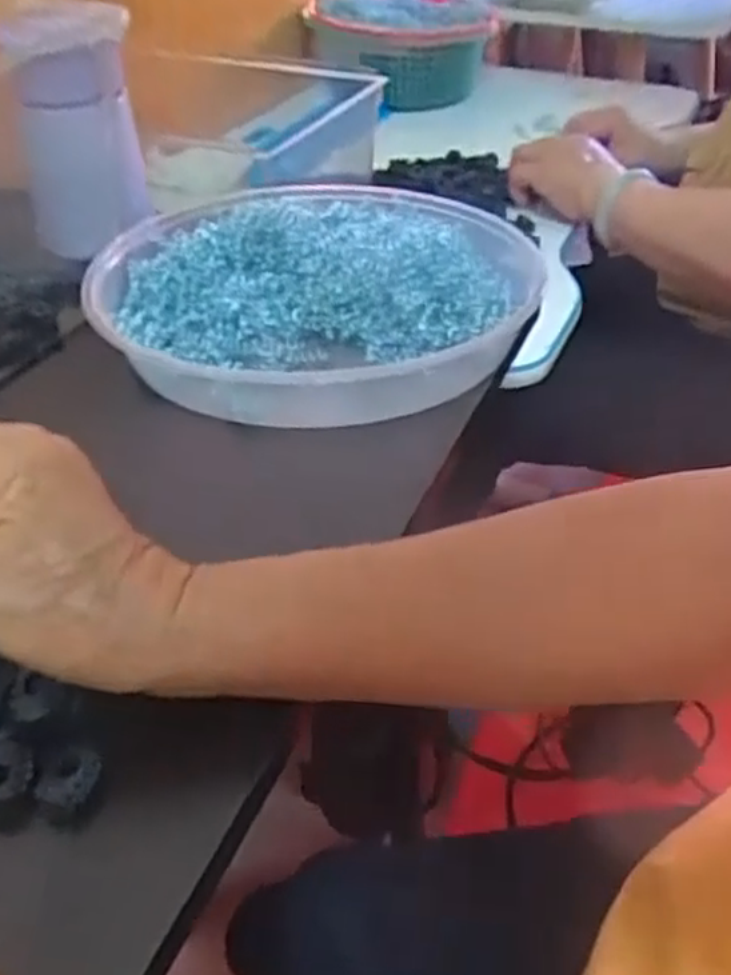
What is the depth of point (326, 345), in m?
0.48
